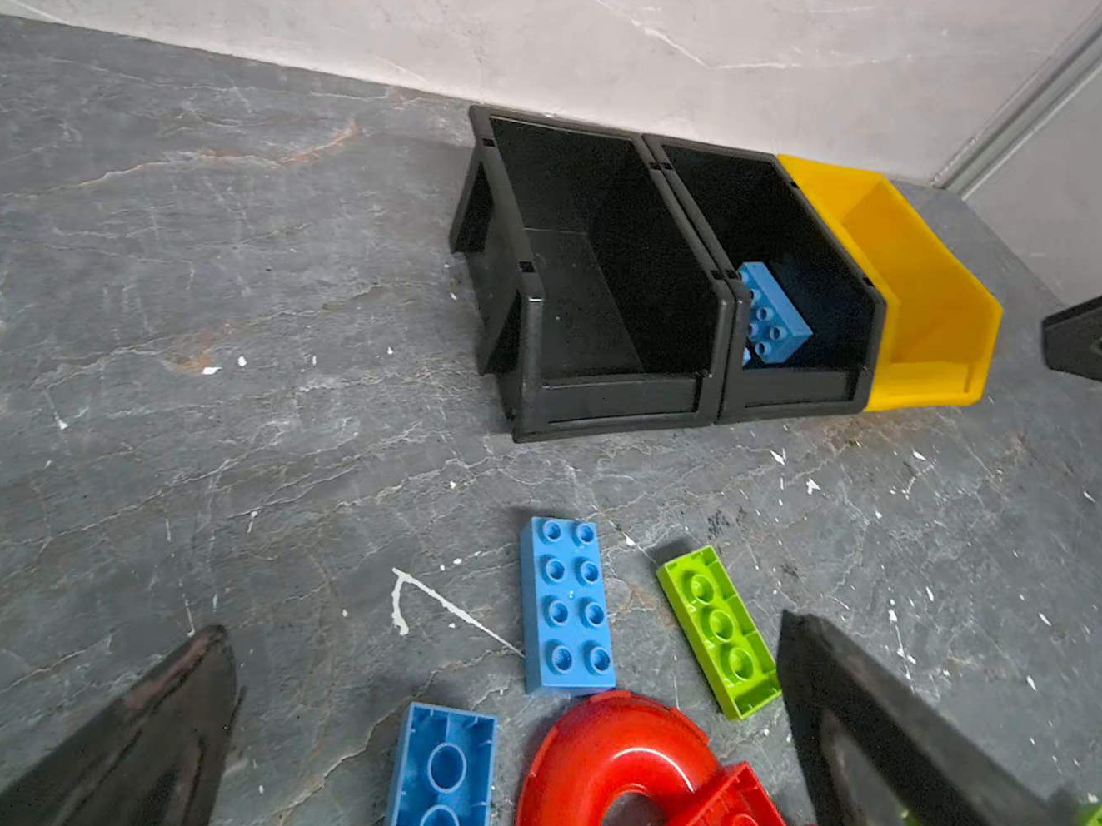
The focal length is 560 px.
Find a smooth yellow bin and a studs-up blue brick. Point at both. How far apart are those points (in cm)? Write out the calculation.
Smooth yellow bin: at (941, 327), depth ≈ 41.7 cm
Studs-up blue brick: at (569, 657), depth ≈ 22.0 cm
Difference in the image plane ≈ 32.2 cm
Depth difference = 41.7 - 22.0 = 19.7 cm
Total distance = sqrt(difference in the image plane^2 + depth difference^2) = sqrt(32.2^2 + 19.7^2) = 37.7 cm
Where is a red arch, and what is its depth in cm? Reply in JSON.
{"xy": [625, 743], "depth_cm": 21.4}
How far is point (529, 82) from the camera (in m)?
0.53
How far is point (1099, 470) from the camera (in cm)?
45.2
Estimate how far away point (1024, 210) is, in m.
0.70
